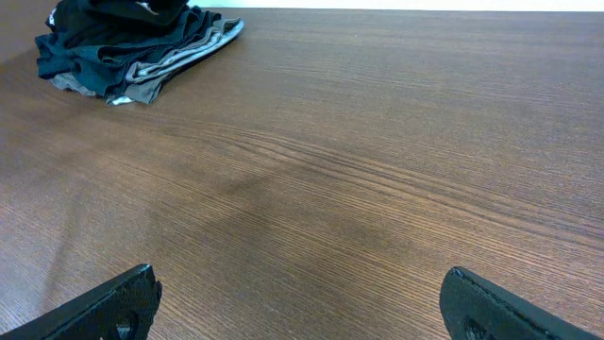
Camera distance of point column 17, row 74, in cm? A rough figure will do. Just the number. 66
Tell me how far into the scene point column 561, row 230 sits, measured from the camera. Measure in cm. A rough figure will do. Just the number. 23
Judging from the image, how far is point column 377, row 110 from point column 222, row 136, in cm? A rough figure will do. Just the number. 19
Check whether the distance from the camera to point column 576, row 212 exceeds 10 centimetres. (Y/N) Y
